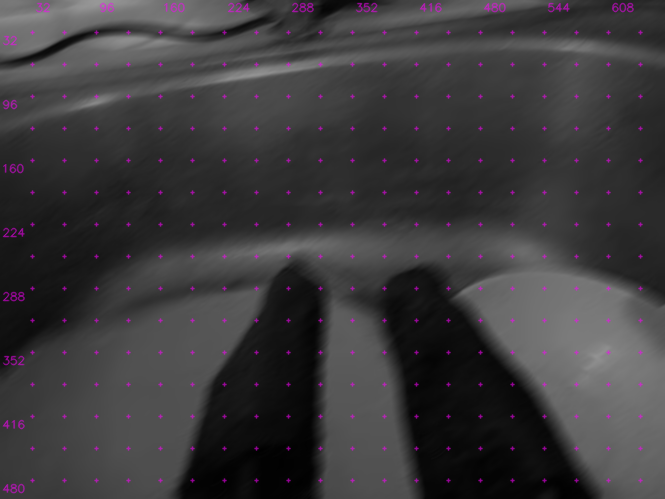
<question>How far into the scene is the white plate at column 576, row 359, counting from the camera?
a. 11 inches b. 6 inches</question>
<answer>a. 11 inches</answer>
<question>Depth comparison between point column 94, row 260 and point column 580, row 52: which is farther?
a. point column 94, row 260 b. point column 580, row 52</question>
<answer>a. point column 94, row 260</answer>
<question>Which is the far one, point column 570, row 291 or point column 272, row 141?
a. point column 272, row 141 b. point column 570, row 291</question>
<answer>a. point column 272, row 141</answer>
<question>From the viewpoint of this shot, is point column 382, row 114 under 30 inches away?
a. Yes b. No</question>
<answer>a. Yes</answer>
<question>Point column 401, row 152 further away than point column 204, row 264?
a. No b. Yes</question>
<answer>a. No</answer>
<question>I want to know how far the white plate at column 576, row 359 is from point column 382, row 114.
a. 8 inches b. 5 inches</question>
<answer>a. 8 inches</answer>
